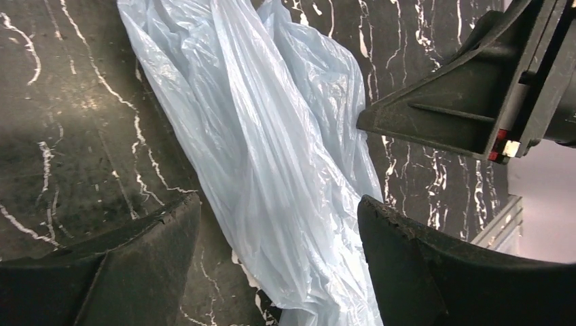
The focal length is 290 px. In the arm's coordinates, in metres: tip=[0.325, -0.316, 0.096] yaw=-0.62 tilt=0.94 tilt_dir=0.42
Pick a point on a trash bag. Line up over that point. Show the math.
Trash bag: pixel (255, 81)
Where the gripper would land: (254, 192)
Offset right in the image ≈ 0.001 m
Offset up in the image ≈ 0.064 m
Image right, in the arm's axes = (cos(yaw), sin(yaw)) = (cos(-0.62), sin(-0.62)) = (0.814, -0.581)
Image up, in the arm's axes = (-sin(yaw), cos(yaw)) = (0.581, 0.814)
Move = offset right * image right + offset up * image up = 0.001 * (0.814, -0.581) + 0.064 * (0.581, 0.814) = (0.038, 0.052) m
Target = tip + move = (0.325, -0.316) + (0.038, 0.052) = (0.363, -0.264) m
Distance to move = sqrt(0.038^2 + 0.052^2) = 0.064 m
Lined up to begin with (within 0.02 m)? 0.064 >= 0.02, so no
